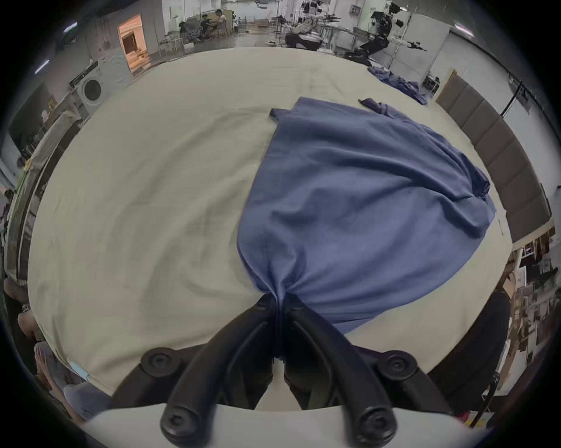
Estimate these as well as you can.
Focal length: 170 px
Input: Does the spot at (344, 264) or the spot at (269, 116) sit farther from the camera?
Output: The spot at (269, 116).
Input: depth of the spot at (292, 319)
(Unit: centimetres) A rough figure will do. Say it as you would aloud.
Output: Nine centimetres.
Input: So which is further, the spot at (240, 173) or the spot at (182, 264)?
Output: The spot at (240, 173).
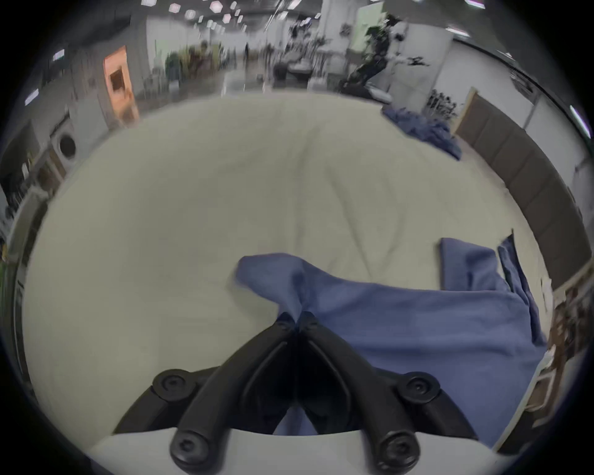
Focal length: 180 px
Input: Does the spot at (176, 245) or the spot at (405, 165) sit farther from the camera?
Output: The spot at (405, 165).
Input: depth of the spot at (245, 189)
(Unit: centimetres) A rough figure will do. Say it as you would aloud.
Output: Nineteen centimetres.
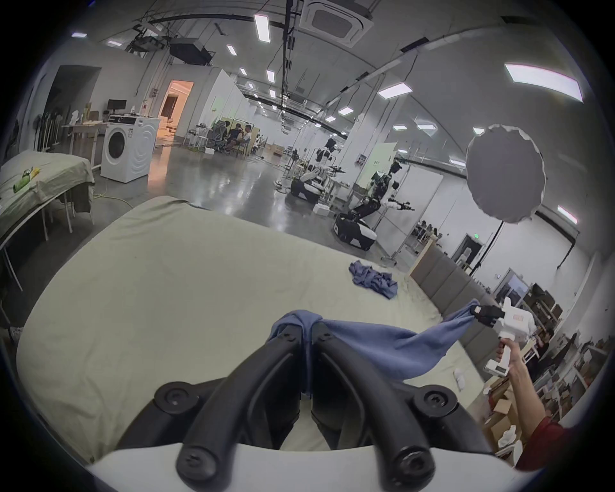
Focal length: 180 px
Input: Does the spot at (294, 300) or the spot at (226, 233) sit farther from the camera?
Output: The spot at (226, 233).
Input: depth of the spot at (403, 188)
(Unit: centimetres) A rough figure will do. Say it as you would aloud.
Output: Three hundred twenty-two centimetres.
